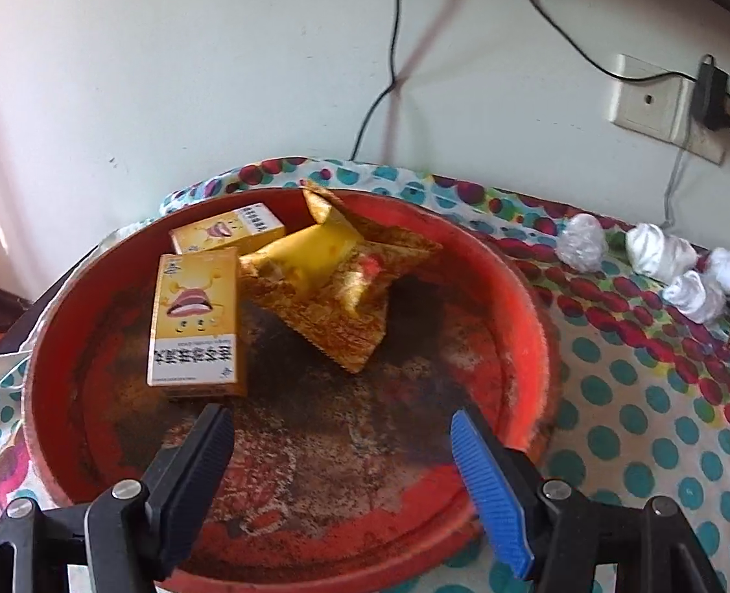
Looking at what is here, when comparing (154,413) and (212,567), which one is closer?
(212,567)

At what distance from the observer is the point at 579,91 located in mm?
351

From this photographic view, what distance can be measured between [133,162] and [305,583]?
0.668 meters

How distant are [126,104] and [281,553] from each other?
64.4 centimetres

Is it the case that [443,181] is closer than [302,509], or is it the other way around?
[302,509]

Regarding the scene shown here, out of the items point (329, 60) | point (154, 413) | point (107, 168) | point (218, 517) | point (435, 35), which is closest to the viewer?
point (218, 517)

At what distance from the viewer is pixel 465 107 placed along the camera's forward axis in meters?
0.404

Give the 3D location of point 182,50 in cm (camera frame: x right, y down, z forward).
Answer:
(-24.4, -33.9, 42.6)

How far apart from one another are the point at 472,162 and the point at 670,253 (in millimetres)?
249

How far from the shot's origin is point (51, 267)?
0.838 m

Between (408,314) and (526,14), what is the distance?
0.345 m

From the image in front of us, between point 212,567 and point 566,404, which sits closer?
point 212,567

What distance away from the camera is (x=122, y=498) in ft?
0.203

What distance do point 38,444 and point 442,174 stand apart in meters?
0.470

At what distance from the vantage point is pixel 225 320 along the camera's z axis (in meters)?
0.207

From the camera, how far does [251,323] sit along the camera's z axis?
264 mm

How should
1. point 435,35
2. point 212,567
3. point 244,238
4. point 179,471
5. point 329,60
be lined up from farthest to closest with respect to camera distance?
1. point 329,60
2. point 435,35
3. point 244,238
4. point 212,567
5. point 179,471

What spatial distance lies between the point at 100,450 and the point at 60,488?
5.8cm

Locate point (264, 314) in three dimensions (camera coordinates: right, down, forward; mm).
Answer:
(-71, 13, 272)

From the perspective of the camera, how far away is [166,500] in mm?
65

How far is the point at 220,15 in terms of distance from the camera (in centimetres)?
38.7

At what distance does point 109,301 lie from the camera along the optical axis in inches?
10.40

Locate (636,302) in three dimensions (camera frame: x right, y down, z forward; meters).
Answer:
(0.245, 0.005, 0.298)
